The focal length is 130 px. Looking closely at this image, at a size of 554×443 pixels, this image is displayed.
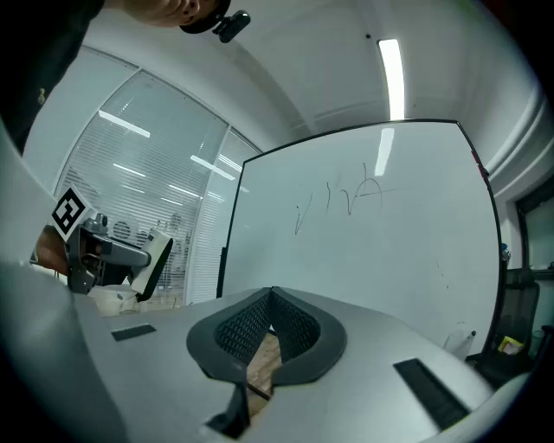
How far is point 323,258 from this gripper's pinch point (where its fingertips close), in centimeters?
37.0

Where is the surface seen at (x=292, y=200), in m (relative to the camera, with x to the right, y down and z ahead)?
(0.068, -0.085, 0.547)

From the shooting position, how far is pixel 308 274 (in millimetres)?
438

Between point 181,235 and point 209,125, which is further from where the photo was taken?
point 209,125

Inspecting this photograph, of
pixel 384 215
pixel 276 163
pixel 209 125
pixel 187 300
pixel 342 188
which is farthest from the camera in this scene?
pixel 209 125

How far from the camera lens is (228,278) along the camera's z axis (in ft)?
2.098

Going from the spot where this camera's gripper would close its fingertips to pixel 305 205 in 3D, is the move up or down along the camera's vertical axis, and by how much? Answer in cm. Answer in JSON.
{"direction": "up", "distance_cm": 11.2}

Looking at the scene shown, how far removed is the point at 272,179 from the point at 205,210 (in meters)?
0.702

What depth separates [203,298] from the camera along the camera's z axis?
3.060 feet

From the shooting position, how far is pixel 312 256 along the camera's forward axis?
0.447 metres

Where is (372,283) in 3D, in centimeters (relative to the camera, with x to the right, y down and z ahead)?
(29.7, 19.5, 32.6)

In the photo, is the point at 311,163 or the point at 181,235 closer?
the point at 311,163

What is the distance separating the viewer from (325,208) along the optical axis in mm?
464

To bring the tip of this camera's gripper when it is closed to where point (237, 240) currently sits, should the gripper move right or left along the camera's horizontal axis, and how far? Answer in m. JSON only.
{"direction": "left", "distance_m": 0.195}

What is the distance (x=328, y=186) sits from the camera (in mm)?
477

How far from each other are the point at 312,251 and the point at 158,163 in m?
1.168

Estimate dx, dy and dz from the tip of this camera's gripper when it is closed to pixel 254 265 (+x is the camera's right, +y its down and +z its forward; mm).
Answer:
(-89, 150, 462)

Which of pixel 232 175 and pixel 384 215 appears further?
pixel 232 175

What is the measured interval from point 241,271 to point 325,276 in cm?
38.9

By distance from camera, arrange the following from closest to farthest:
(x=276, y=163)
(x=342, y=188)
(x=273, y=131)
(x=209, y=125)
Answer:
1. (x=342, y=188)
2. (x=276, y=163)
3. (x=209, y=125)
4. (x=273, y=131)

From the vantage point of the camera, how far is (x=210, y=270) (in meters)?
1.017

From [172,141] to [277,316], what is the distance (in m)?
1.298

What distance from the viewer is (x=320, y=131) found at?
7.322 feet

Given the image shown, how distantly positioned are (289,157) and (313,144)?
0.135 meters

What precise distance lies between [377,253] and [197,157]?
1.337 meters

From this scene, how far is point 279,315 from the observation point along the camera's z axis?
8.5 cm

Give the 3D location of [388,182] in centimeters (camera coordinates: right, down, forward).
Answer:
(38.7, -12.9, 36.2)
